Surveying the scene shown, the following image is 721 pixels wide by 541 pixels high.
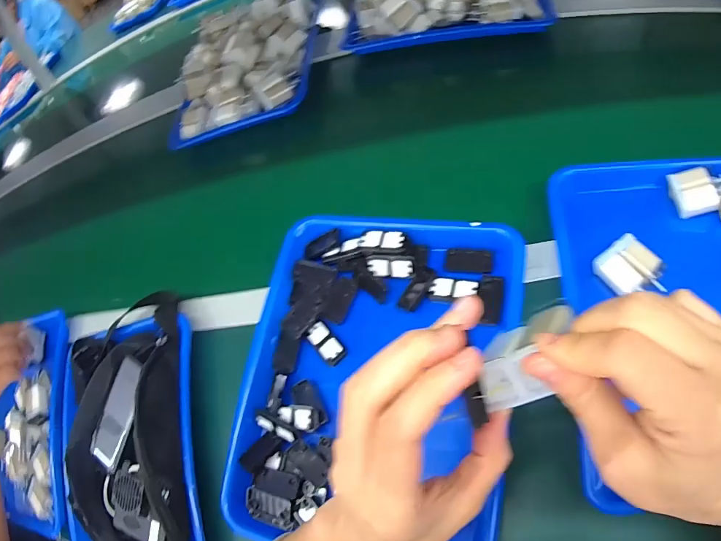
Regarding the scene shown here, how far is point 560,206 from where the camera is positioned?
391 millimetres

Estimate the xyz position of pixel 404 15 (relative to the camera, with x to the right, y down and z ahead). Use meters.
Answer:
(0.044, -0.354, 0.554)

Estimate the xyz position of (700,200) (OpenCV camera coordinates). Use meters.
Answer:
(0.326, -0.066, 0.340)

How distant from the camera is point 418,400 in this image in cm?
14.4

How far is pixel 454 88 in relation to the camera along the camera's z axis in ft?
2.122

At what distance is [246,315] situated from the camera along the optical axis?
1.599ft

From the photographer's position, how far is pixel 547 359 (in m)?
0.152

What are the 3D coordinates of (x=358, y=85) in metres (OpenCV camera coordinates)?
(-0.013, -0.289, 0.669)

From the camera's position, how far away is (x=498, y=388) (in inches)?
7.48

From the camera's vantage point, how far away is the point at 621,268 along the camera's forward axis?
349 millimetres

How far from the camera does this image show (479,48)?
642mm

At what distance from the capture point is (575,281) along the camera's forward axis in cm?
36.1
